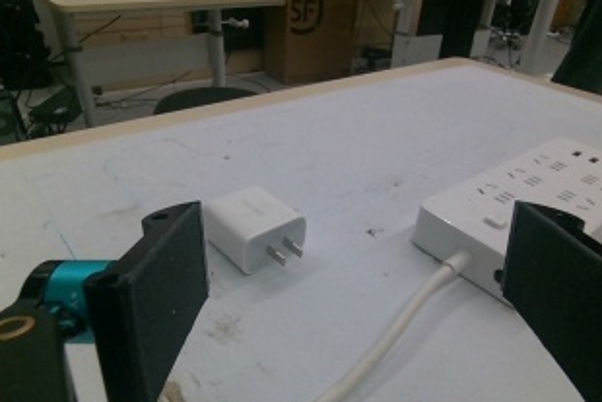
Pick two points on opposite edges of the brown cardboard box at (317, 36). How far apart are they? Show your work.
Actual span ≈ 58.3 cm
Endpoints: (267, 36), (354, 36)
Span in the image = 354 - 267 = 87 px
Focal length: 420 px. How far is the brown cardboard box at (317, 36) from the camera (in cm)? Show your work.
Depth = focal length * actual span / span in the image = 420 * 58.3 / 87 = 281.4 cm
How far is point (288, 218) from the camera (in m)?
0.256
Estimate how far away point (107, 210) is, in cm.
29.8
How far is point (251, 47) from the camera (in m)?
2.694
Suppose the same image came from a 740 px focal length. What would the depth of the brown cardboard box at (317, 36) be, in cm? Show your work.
Depth = focal length * actual span / span in the image = 740 * 58.3 / 87 = 495.9 cm
